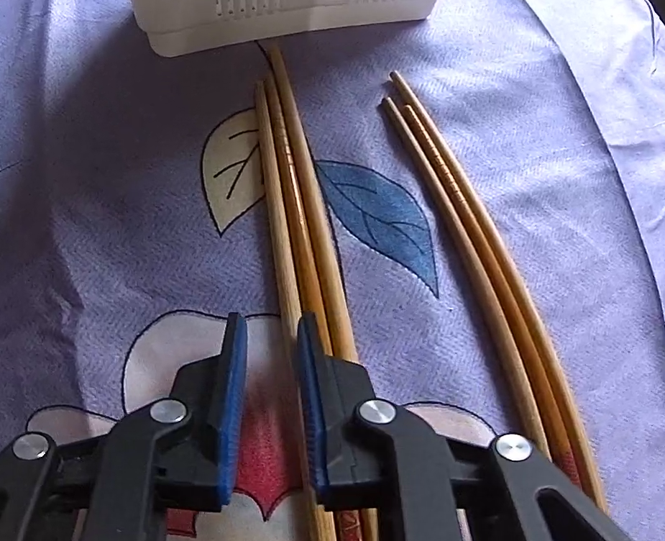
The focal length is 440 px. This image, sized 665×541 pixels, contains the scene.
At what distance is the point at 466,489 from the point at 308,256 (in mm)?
90

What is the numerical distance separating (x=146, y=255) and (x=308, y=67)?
0.318ft

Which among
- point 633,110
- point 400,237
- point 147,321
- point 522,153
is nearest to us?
point 147,321

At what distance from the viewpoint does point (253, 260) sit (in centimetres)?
14.2

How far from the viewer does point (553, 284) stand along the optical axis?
0.160 meters

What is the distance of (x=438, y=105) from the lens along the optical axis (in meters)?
0.170

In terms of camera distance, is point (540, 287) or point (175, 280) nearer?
point (175, 280)

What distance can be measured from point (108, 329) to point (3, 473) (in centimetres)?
7.6

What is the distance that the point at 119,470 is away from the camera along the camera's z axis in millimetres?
63

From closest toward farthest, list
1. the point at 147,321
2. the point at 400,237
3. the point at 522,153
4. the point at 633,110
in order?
the point at 147,321 → the point at 400,237 → the point at 522,153 → the point at 633,110

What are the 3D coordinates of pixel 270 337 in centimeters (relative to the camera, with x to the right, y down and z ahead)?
(-1.9, 2.1, 13.7)

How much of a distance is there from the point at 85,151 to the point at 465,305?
0.149 meters

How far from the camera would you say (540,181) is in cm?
17.0

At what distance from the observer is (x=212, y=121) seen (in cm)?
15.1

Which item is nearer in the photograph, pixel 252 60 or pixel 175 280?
pixel 175 280

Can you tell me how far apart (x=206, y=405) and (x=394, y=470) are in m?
0.040

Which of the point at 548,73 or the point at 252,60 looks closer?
the point at 252,60

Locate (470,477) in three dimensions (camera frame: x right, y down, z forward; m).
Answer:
(0.027, 0.039, 0.074)

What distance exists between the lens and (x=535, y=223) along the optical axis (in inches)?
6.47

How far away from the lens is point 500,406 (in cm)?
14.5

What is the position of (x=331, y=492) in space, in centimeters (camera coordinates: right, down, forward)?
(0.1, 4.0, 7.2)

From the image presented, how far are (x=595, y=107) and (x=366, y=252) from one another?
15.2 centimetres

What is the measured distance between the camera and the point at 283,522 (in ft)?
0.406
